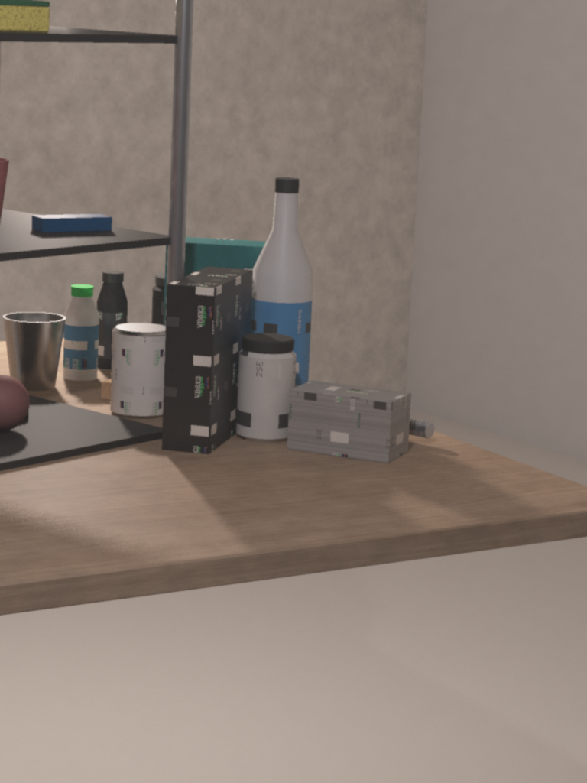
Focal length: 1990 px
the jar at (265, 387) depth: 2.36 meters
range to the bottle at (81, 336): 2.69 meters
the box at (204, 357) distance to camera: 2.29 meters
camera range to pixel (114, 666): 3.97 meters
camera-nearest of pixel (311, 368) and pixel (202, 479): pixel (202, 479)
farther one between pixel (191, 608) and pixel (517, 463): pixel (191, 608)
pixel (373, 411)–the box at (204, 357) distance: 0.20 meters
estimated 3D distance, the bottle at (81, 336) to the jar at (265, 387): 0.42 meters
